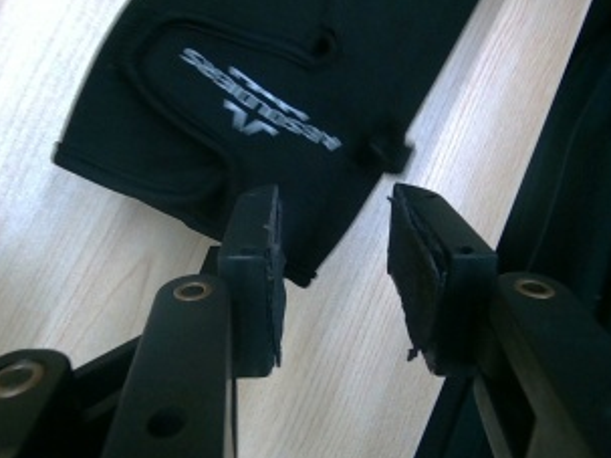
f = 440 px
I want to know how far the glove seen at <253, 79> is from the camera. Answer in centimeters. 15.7 cm
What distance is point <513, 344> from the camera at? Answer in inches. 2.6 in
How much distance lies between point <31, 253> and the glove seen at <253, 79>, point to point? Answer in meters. 0.100 m
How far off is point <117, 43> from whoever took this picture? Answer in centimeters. 15.1 cm
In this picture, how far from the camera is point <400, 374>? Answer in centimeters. 17.3 cm
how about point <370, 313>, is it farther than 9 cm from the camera Yes
